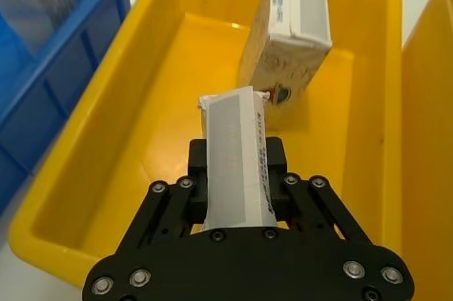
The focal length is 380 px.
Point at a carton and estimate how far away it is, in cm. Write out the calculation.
Location: (231, 136)
Opposite edges: (206, 159), (267, 155)
Apparent span = sqrt((267 - 206)^2 + (159 - 155)^2) = 61 px
Physical span ≈ 2.5 cm
Depth = focal length * physical span / apparent span = 380 * 2.5 / 61 = 15.6 cm
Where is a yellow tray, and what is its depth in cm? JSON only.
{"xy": [90, 167], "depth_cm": 21.8}
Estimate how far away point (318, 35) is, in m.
0.195
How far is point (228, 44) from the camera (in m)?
0.316
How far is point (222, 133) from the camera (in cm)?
15.8
